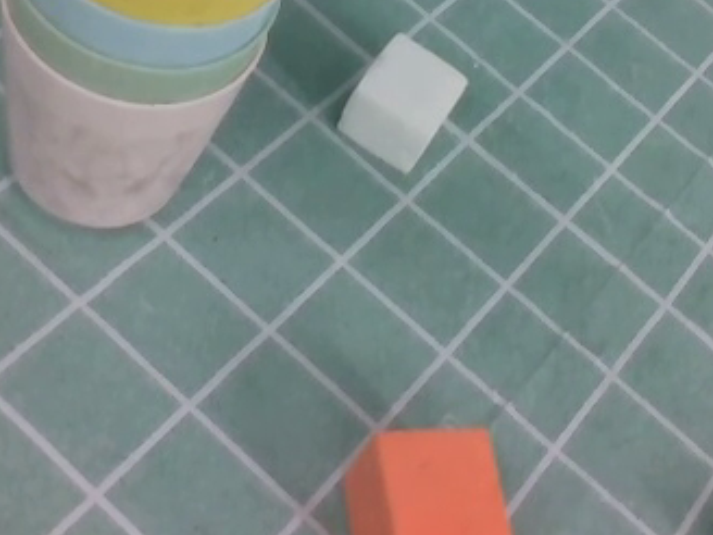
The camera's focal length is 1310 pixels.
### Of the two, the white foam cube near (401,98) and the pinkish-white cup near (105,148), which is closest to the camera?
It's the pinkish-white cup.

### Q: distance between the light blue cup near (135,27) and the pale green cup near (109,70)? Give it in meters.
About 0.022 meters.

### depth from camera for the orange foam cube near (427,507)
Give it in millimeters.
Close to 391 millimeters.

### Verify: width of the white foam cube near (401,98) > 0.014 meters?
Yep.

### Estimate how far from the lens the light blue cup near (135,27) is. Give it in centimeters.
About 35.0 centimeters from the camera.

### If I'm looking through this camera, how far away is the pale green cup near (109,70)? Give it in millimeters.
Looks like 367 millimeters.

